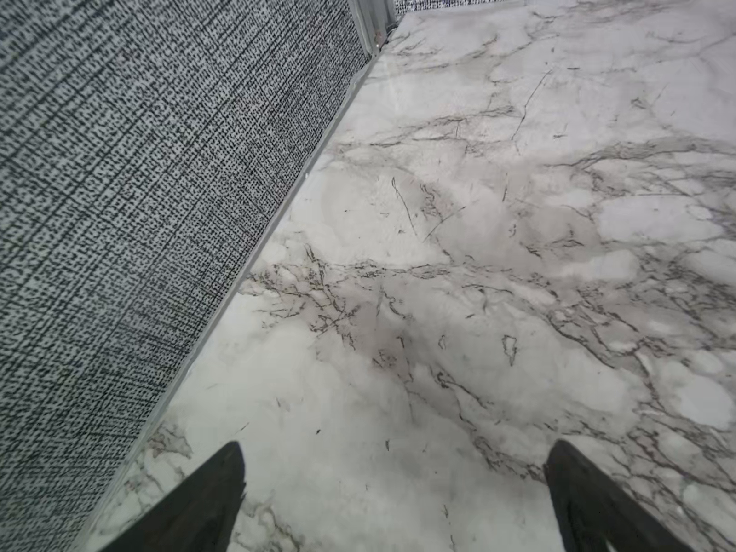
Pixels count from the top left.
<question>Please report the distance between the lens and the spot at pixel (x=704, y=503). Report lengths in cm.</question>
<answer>about 11.4 centimeters</answer>
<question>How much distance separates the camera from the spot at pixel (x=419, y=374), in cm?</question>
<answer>about 17.9 centimeters</answer>
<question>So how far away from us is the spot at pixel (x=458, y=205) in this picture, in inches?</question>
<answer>about 8.8 inches</answer>
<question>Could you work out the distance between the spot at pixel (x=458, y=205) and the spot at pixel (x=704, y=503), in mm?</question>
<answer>about 189 millimeters</answer>
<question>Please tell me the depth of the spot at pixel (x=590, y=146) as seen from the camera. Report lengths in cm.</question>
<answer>about 20.9 centimeters</answer>
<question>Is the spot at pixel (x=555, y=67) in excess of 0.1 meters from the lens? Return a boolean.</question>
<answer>true</answer>
